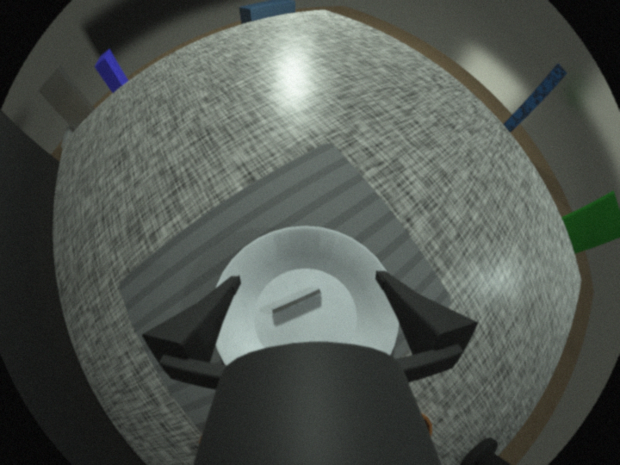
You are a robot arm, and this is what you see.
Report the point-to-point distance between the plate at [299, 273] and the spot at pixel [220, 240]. approx 0.098 m
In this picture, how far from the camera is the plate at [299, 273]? It's about 0.215 m away.
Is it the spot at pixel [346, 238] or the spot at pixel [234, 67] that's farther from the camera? That's the spot at pixel [234, 67].
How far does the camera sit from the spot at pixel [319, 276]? About 0.215 m.
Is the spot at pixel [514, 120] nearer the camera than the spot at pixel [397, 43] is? No.
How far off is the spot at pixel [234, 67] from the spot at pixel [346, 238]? ~0.434 m
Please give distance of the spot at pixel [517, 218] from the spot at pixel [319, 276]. I'd say 0.408 m.
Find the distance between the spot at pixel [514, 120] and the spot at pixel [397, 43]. About 1.925 m, straight-line.
